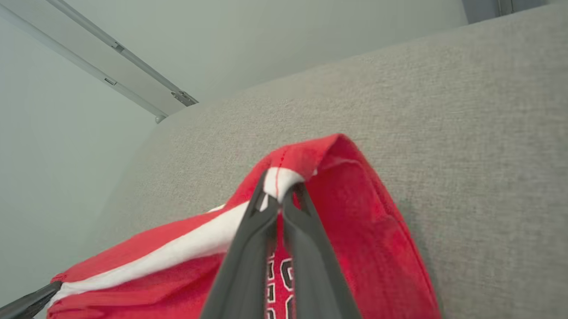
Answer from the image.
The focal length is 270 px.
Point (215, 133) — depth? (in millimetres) 319 mm
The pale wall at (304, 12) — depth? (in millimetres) 528 mm
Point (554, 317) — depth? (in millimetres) 93 mm
